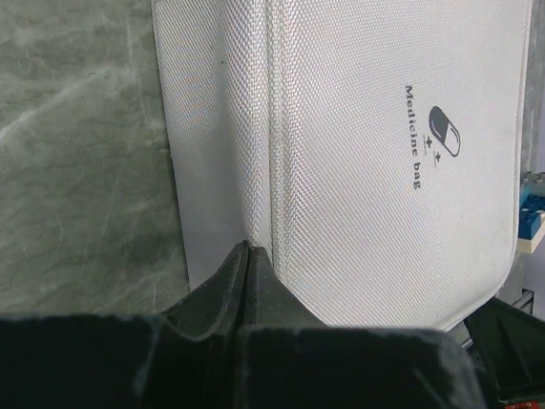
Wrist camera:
I'd like the distance from the camera to the spot at (47, 239). Measure in inches. Tell me briefly.
Answer:
Looks like 6.8 in.
What is the depth value of the spot at (343, 313)? Measure in inches. Tell me briefly.
Answer:
Close to 6.7 in.
For this image, determine the depth of the spot at (404, 217). Measure in inches. Answer in a sentence.
Answer:
I'd estimate 7.6 in.
What's the range from the camera to the spot at (208, 256)? Measure in inches. Answer in a sentence.
Answer:
The camera is 7.3 in from the spot at (208, 256).
The spot at (29, 269) and the spot at (539, 174): which one is nearer to the camera? Tell me briefly.
Answer:
Should be the spot at (29, 269).
